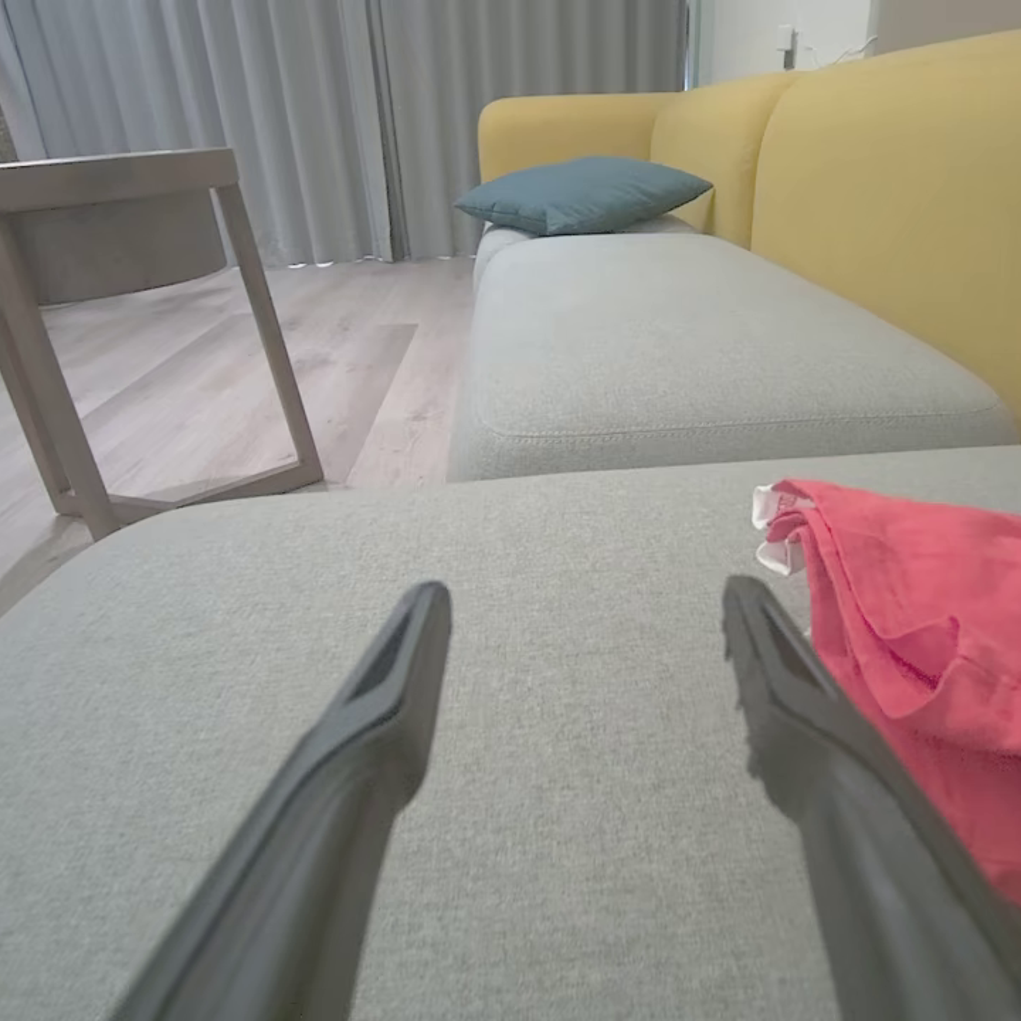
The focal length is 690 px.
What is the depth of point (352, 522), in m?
0.421
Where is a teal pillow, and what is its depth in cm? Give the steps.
Pixel: (599, 193)
Edge pixels: (457, 207), (711, 184)
Apparent span = √((711 - 457)² + (207 - 184)²) = 255 px
Actual span ≈ 64.3 cm
Distance from the camera = focal length · actual span / apparent span = 690 · 64.3 / 255 = 174.0 cm
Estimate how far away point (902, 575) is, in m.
0.210
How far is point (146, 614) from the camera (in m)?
0.345
